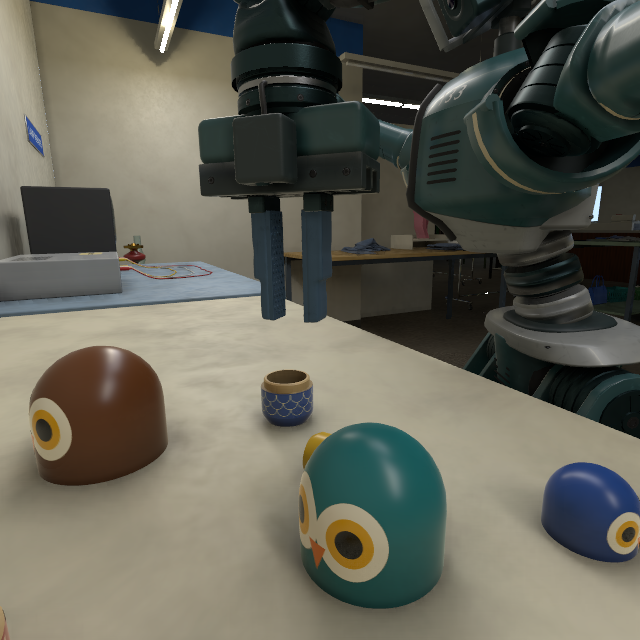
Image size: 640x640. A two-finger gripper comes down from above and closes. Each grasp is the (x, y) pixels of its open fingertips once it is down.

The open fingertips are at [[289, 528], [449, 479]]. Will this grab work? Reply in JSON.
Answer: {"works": true}

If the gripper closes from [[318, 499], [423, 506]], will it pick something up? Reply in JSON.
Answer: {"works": false, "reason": "too_narrow"}

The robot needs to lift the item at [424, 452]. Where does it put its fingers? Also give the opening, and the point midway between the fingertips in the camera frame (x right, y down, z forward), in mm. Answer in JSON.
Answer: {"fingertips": [[278, 492], [470, 514]], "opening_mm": 89, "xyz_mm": [23, 85, 196]}

